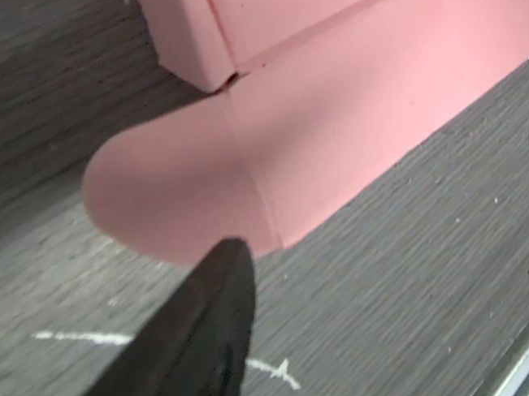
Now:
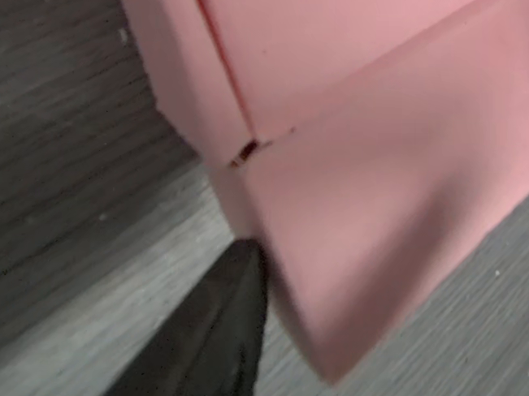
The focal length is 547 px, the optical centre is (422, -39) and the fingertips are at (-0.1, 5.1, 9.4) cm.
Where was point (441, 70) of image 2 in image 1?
[386, 24]
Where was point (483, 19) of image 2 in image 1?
out of view
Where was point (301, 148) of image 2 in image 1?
[268, 70]
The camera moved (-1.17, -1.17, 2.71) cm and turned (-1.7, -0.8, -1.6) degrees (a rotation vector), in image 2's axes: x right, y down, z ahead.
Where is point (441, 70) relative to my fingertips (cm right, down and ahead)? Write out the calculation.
In image 1: (386, 24)
Lens distortion: small
Corrected for the turn = (386, 24) rotated by (1.7, 0.8, 1.6) degrees = (392, 7)
Parallax in y = 7 - 70 = -63 px
Pixels from centre = 7 - (-39) = 46 px
Depth = (focal length * move down - pixels from centre * move ahead) / parallax = (547 * (-1.17) - 46 * 2.71) / (-63) = (-639.99 - 124.66) / (-63) = -764.65 / (-63) = 12.1 cm
Right of the camera = (x - centre x) * depth / focal length = (441 - 422) * 12.1 / 547 = 0.4 cm
Down from the camera = (y - centre y) * depth / focal length = (70 - (-39)) * 12.1 / 547 = 2.4 cm
From the fingertips = (right, down, depth) - fingertips = (0.4, 2.4, 12.1) - (-0.1, 5.1, 9.4) = (0.5, -2.7, 2.7) cm
Is that point where the fingertips would close? no
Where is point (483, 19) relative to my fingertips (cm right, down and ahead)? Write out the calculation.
In image 1: out of view, so can't triangulate
Depth ~ 11.9 cm
Right of the camera = (x - centre x) * depth / focal length = (483 - 422) * 11.9 / 547 = 1.3 cm
Down from the camera = (y - centre y) * depth / focal length = (19 - (-39)) * 11.9 / 547 = 1.3 cm
From the fingertips = (right, down, depth) - fingertips = (1.3, 1.3, 11.9) - (-0.1, 5.1, 9.4) = (1.4, -3.8, 2.5) cm
Is that point where the fingertips would close? no
